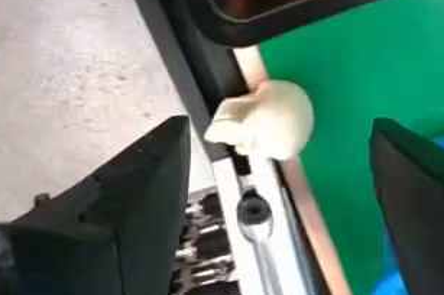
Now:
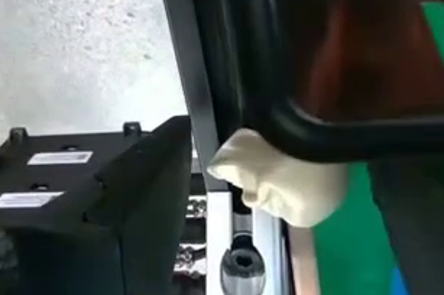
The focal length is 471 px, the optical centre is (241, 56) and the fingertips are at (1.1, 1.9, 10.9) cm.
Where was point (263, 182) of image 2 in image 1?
[246, 127]
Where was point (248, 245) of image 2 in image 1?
[253, 195]
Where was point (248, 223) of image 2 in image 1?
[251, 181]
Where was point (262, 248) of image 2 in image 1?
[266, 195]
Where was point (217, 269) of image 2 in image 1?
[235, 221]
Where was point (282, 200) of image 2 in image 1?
[266, 146]
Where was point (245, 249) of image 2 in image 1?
[252, 199]
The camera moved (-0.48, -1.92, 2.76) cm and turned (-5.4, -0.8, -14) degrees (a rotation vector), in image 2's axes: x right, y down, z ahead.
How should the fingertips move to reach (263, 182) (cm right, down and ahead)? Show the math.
Same point in image 1: (246, 127)
Lens distortion: small
Corrected for the turn = (246, 127) rotated by (5.4, 0.8, 14) degrees = (241, 82)
Disparity in y = 82 − 182 = -100 px
Pixels from centre = 82 − 56 = 26 px
Depth = (focal length × move down − pixels from centre × move ahead) ÷ disparity = (471 × (-1.92) − 26 × 2.76) ÷ (-100) = (-904.32 − 71.76) ÷ (-100) = -976.08 ÷ (-100) = 9.8 cm
Right of the camera = (x − centre x) × depth ÷ focal length = (263 − 241) × 9.8 ÷ 471 = 0.5 cm
Down from the camera = (y − centre y) × depth ÷ focal length = (182 − 56) × 9.8 ÷ 471 = 2.6 cm
Offset = (right, down, depth) − fingertips = (0.5, 2.6, 9.8) − (1.1, 1.9, 10.9) = (-0.6, 0.7, -1.1) cm
Would closing now pinch that exact spot? yes
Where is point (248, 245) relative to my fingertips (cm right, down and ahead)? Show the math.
Same point in image 1: (253, 195)
Lens distortion: small
Corrected for the turn = (253, 195) rotated by (5.4, 0.8, 14) degrees = (231, 148)
Disparity in y = 148 − 245 = -97 px
Pixels from centre = 148 − 56 = 92 px
Depth = (focal length × move down − pixels from centre × move ahead) ÷ disparity = (471 × (-1.92) − 92 × 2.76) ÷ (-97) = (-904.32 − 253.92) ÷ (-97) = -1158.24 ÷ (-97) = 11.9 cm
Right of the camera = (x − centre x) × depth ÷ focal length = (248 − 241) × 11.9 ÷ 471 = 0.2 cm
Down from the camera = (y − centre y) × depth ÷ focal length = (245 − 56) × 11.9 ÷ 471 = 4.8 cm
Offset = (right, down, depth) − fingertips = (0.2, 4.8, 11.9) − (1.1, 1.9, 10.9) = (-0.9, 2.9, 1.0) cm
Would closing now pinch that exact spot? no
